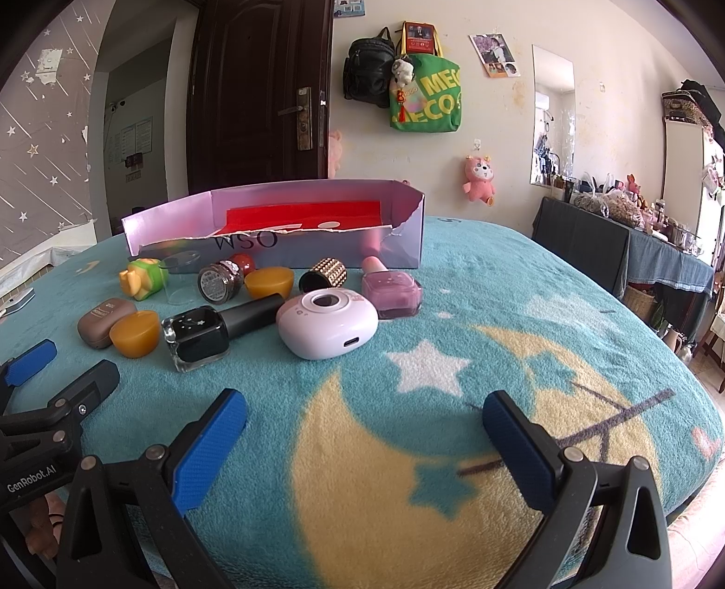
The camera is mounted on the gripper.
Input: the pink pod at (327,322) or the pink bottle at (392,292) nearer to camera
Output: The pink pod is the nearer one.
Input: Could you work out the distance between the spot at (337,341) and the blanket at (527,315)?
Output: 13.4 centimetres
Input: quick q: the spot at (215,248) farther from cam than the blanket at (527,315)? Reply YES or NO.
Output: YES
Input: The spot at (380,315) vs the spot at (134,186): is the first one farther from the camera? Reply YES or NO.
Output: NO
